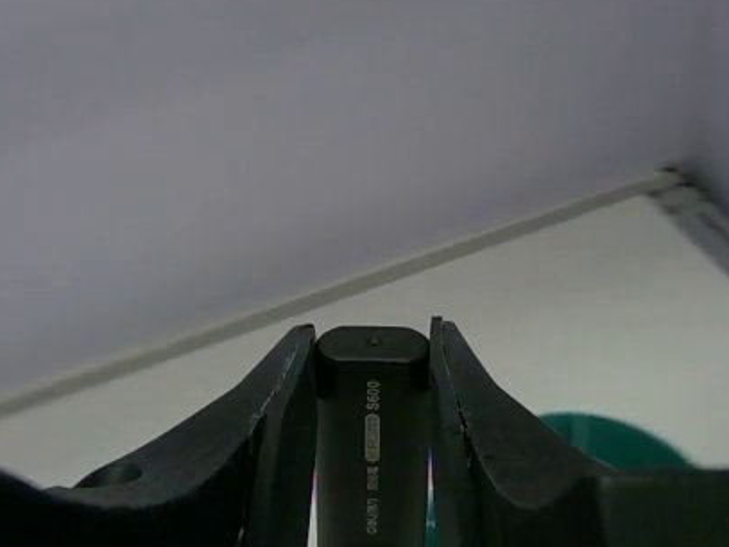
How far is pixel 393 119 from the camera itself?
0.590 meters

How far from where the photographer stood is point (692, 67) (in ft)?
2.044

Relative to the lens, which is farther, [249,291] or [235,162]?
[249,291]

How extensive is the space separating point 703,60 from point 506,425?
61.9 centimetres

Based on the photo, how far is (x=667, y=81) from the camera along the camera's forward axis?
630 millimetres

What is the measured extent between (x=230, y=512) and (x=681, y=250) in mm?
584

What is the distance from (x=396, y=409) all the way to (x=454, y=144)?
0.497 m

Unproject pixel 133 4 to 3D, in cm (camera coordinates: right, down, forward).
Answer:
(-15.9, -18.5, 48.8)

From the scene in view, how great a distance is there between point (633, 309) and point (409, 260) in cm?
21.1

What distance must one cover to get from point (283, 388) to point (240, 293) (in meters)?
0.560

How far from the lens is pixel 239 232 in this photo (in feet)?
2.037

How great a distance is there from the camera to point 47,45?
49.1cm

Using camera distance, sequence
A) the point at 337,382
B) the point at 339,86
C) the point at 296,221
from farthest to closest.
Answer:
the point at 296,221 → the point at 339,86 → the point at 337,382

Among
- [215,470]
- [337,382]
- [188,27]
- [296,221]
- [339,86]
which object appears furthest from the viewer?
[296,221]

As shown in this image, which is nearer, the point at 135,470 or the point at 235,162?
the point at 135,470

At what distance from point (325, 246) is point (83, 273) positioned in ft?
0.680

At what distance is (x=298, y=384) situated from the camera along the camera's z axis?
113mm

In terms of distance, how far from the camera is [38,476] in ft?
1.858

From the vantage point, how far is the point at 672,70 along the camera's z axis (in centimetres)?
62.4

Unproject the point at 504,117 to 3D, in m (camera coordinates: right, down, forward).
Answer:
(0.123, -0.137, 0.613)

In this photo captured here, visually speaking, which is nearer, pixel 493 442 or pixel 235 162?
pixel 493 442

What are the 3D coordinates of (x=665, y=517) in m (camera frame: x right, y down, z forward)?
(0.014, 0.011, 0.032)

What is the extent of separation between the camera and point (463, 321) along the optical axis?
58.2 centimetres
